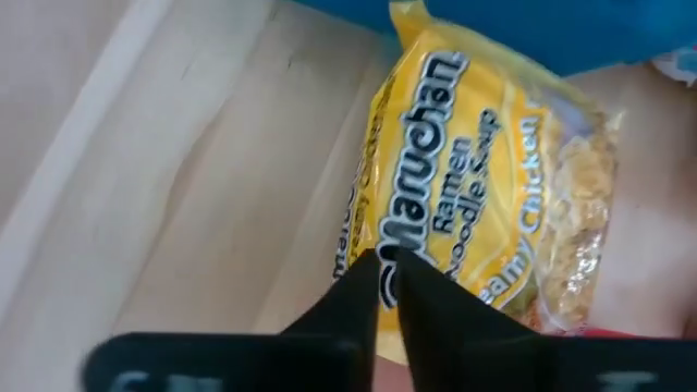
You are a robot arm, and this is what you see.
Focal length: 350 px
The yellow Maruchan packet near <479, 185> sits 12.0 cm from the camera.
In camera coordinates, pixel <193, 282> has a depth of 13.7 cm.
Comparing pixel <232, 73> with pixel <591, 98>, the nearer to the camera is pixel <232, 73>.
Along the camera's viewing axis, pixel <260, 74> is 14.8 cm out.
As far as I can tell, pixel <548, 284> is 13.3 cm from the camera.
The distance between the lens and pixel <54, 159> is 12.6 cm.
Seen from the camera, pixel <635, 40> lies at a depth of 13.1 cm.
